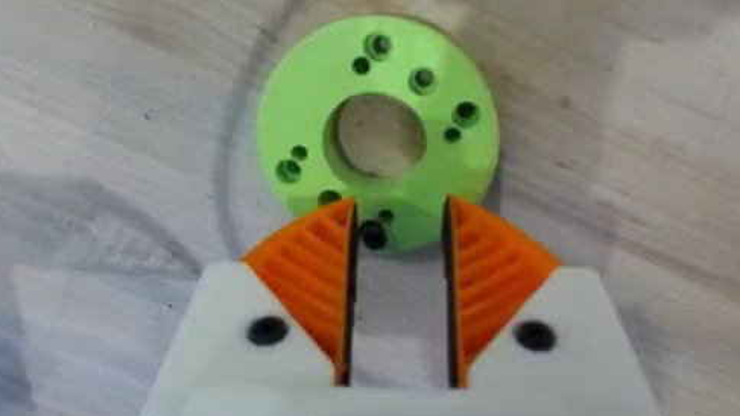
Next, the distance between the spot at pixel (44, 360) and the spot at pixel (474, 122). Report lengths in centimetres.
Answer:
24.2 centimeters.
Is the spot at pixel (474, 122) more than 30 centimeters from where the picture was taken?
Answer:
Nope.
Camera-to-spot at pixel (426, 210) range in centimetres?
Answer:
21.7 centimeters.
